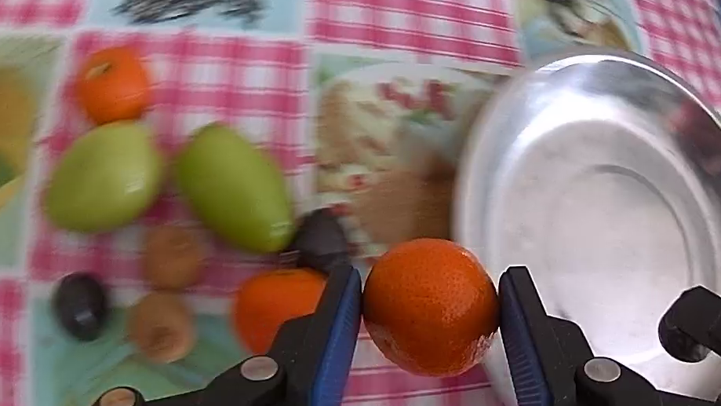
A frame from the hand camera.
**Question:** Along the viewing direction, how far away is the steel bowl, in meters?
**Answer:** 0.266 m

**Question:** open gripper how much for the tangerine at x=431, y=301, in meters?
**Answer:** 0.033 m

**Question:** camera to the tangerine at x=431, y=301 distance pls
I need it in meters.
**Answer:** 0.104 m

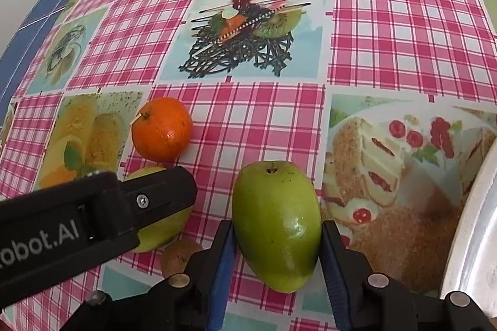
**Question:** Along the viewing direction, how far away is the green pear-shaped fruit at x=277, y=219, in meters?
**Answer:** 0.102 m

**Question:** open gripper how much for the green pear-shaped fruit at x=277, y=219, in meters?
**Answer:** 0.035 m

